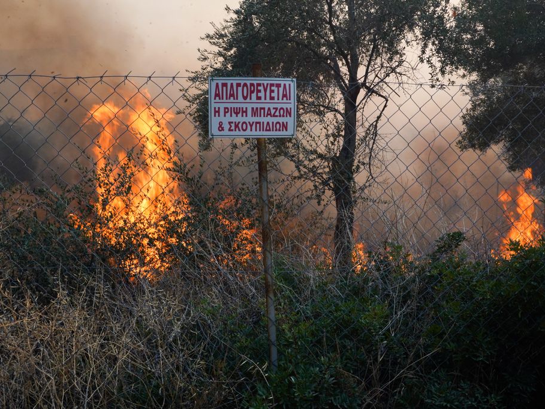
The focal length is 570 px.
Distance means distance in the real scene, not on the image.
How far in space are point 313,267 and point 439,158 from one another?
1228 millimetres

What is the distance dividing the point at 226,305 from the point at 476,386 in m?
1.57

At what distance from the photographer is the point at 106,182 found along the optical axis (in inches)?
222

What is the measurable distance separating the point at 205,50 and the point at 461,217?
7586 millimetres

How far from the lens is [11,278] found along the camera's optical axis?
411 centimetres

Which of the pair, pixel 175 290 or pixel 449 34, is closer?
pixel 175 290

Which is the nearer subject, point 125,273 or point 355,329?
point 355,329

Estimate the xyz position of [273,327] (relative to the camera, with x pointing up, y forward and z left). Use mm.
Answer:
(-652, 3012, -6)

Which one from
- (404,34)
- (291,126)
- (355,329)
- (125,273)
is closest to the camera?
(291,126)

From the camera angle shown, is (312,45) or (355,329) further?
(312,45)

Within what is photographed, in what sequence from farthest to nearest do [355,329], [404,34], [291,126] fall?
1. [404,34]
2. [355,329]
3. [291,126]

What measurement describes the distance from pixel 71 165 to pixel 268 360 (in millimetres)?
2807

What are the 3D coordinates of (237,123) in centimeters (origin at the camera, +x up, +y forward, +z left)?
(40, 283, 18)

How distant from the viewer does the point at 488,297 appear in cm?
340

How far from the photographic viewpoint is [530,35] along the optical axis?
11495 millimetres

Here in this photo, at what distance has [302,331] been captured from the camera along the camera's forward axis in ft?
10.6

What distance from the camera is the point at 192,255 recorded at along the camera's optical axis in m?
4.19

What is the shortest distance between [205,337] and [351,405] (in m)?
0.90

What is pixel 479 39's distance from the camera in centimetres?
1159

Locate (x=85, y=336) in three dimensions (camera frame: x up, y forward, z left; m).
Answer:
(-0.70, 2.98, 0.99)

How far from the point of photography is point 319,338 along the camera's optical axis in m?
3.38

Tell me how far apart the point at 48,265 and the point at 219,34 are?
6.93 metres

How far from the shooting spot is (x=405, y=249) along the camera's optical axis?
4348mm
